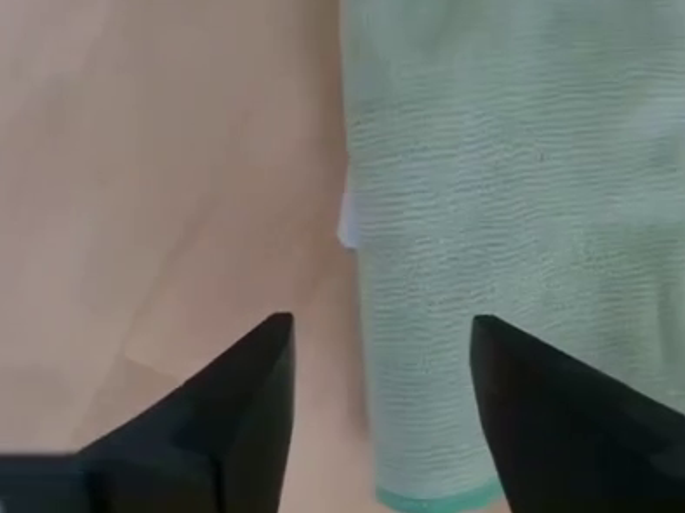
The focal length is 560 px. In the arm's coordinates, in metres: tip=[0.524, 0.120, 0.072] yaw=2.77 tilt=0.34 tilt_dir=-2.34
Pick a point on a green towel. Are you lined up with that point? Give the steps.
Green towel: pixel (534, 206)
Where the gripper would land: (311, 296)
Gap right in the picture ~ 0.066 m
Gap up in the picture ~ 0.031 m
Picture right, in the arm's axes = (cos(yaw), sin(yaw)) = (cos(2.77), sin(2.77)) = (-0.932, 0.363)
Picture up, in the arm's axes = (-sin(yaw), cos(yaw)) = (-0.363, -0.932)
Move = gap right * picture right + gap up * picture up = 0.066 * (-0.932, 0.363) + 0.031 * (-0.363, -0.932) = (-0.073, -0.005) m
New position = tip + move = (0.524, 0.120) + (-0.073, -0.005) = (0.451, 0.115) m
Length of the move = sqrt((-0.073)**2 + (-0.005)**2) = 0.073 m
Lined up (within 0.02 m)? 0.073 >= 0.02, so no
